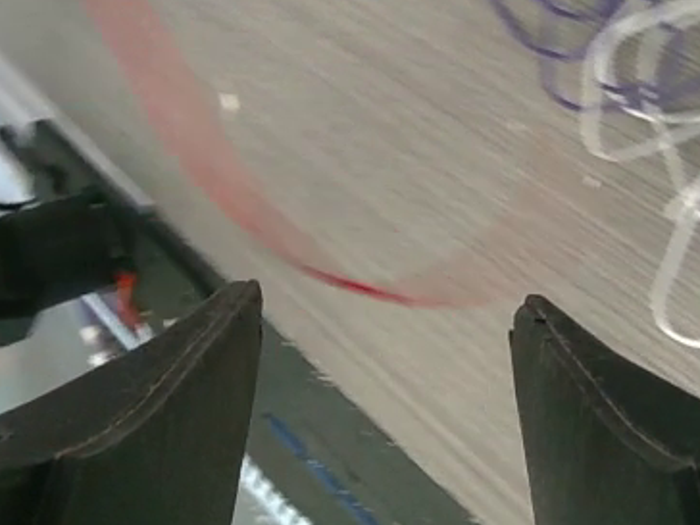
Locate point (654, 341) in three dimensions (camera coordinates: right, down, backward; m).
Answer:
(0.105, 0.027, -0.255)

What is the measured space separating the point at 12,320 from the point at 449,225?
254 mm

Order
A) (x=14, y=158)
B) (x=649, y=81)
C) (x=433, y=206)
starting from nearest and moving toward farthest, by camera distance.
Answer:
(x=649, y=81), (x=433, y=206), (x=14, y=158)

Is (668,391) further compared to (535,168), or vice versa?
(535,168)

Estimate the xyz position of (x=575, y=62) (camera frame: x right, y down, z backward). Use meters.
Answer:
(0.075, -0.066, -0.242)

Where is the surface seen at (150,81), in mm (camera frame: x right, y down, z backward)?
(-111, -101, -422)

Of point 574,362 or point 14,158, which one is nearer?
point 574,362

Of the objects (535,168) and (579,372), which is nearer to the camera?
(579,372)

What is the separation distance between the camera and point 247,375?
0.459 feet

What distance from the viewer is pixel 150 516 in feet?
0.290

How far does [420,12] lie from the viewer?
0.918ft

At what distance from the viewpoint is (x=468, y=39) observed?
0.269 m

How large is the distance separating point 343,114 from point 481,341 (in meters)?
0.113

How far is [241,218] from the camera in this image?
40.1 cm

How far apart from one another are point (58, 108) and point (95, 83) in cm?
5.9

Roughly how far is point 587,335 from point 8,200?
582mm

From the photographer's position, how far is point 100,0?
1.420 feet

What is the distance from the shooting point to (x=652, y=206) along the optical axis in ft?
0.787

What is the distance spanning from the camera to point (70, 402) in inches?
3.58

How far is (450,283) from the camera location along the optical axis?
312mm

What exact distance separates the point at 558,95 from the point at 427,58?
0.189 ft

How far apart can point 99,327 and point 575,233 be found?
40.1cm

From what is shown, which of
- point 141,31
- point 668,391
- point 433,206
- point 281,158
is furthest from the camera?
point 141,31
